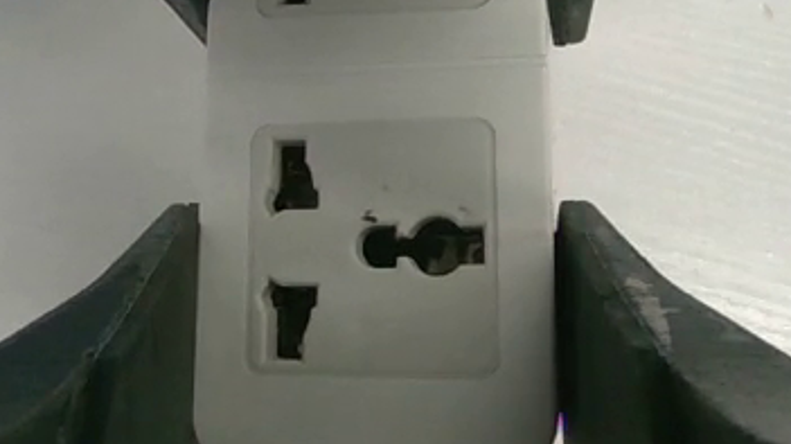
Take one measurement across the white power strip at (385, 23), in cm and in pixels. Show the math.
True span ≈ 4.7 cm
Opposite edges: (210, 23), (546, 23)
Span in the image = 546 - 210 = 336 px
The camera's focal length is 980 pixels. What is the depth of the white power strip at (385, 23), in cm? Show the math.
Depth = focal length × true span / span in the image = 980 × 4.7 / 336 = 13.7 cm
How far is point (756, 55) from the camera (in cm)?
23.4
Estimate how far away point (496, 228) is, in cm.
12.5
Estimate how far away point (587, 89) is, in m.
0.23
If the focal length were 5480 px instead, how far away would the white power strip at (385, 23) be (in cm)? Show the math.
Depth = focal length × true span / span in the image = 5480 × 4.7 / 336 = 76.7 cm
